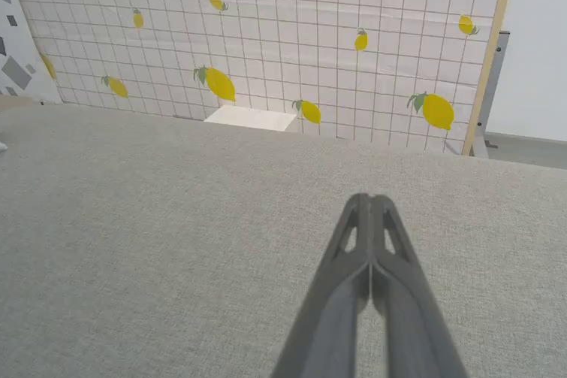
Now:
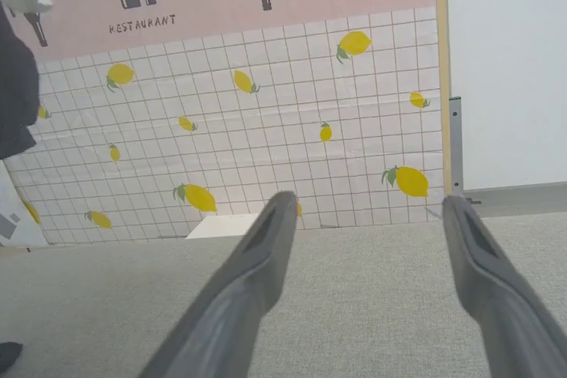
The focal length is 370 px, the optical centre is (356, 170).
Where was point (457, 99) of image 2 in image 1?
[506, 34]
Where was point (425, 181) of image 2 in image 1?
[451, 114]
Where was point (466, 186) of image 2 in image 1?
[488, 128]
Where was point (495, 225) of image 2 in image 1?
[521, 173]
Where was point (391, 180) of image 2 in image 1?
[417, 106]
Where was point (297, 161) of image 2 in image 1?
[325, 66]
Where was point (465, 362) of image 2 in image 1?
[482, 292]
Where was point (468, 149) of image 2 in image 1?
[501, 90]
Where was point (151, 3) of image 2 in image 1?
out of view
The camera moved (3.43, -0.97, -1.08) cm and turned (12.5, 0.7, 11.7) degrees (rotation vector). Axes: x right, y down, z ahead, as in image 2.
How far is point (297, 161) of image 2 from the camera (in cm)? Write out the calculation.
In image 1: (325, 66)
Lens distortion: small
Without the rotation = (325, 66) rotated by (-12.5, -0.7, -11.7) degrees = (310, 157)
Shift in x = 310 - 297 = 13 px
Pixels from centre = 310 - 356 = -46 px
Depth = (focal length · move right - pixels from centre · move ahead) / shift = (370 · 3.43 - (-46) · (-1.08)) / 13 = (1269.1 - 49.68) / 13 = 1219.42 / 13 = 93.8 cm
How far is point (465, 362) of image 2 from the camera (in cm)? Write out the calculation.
In image 1: (482, 292)
Lens distortion: small
Without the rotation = (482, 292) rotated by (-12.5, -0.7, -11.7) degrees = (521, 357)
Shift in x = 521 - 465 = 56 px
Pixels from centre = 521 - 356 = 165 px
Depth = (focal length · move right - pixels from centre · move ahead) / shift = (370 · 3.43 - 165 · (-1.08)) / 56 = (1269.1 - (-178.2)) / 56 = 1447.3 / 56 = 25.8 cm
